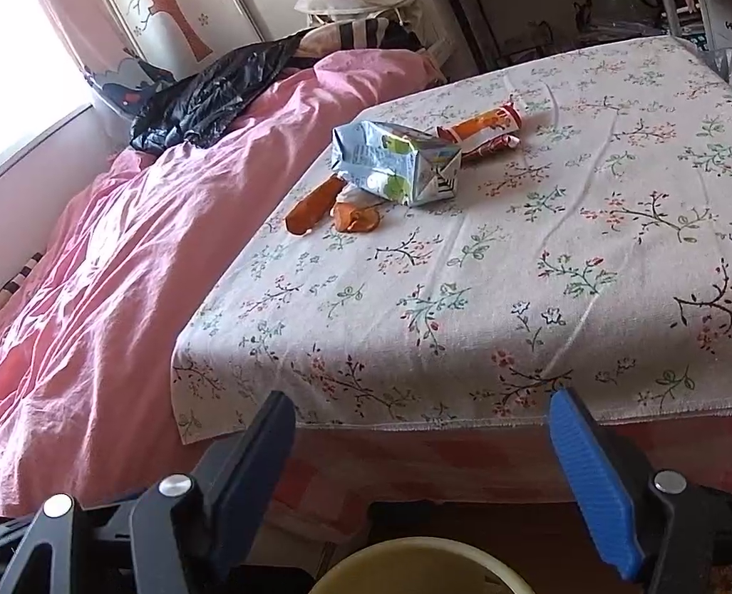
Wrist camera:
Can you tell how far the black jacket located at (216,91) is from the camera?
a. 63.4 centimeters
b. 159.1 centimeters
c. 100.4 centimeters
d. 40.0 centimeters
c. 100.4 centimeters
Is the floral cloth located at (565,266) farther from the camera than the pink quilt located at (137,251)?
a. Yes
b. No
b. No
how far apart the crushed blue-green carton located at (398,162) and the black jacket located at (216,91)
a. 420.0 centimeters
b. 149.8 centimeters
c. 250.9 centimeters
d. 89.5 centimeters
d. 89.5 centimeters
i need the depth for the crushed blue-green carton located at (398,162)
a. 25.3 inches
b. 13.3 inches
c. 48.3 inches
b. 13.3 inches
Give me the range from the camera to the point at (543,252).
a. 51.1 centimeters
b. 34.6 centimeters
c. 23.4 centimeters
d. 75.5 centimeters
c. 23.4 centimeters
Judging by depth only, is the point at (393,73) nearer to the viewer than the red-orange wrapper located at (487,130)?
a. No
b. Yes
a. No
